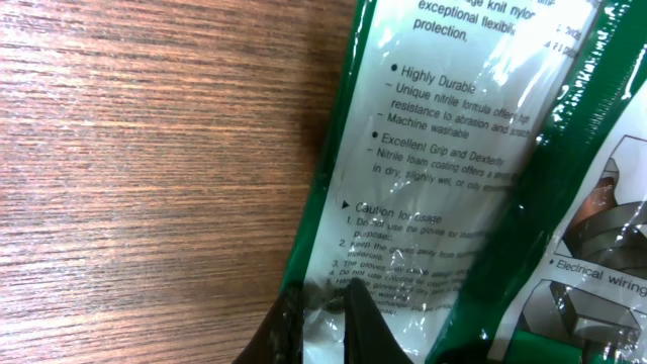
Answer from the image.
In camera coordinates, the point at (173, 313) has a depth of 9.0 cm.
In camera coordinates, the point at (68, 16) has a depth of 6.3 cm.
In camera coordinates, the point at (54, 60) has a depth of 6.4 cm.
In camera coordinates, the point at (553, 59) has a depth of 8.1 cm.
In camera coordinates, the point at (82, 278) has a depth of 8.0 cm.
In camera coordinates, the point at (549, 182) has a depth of 9.0 cm.
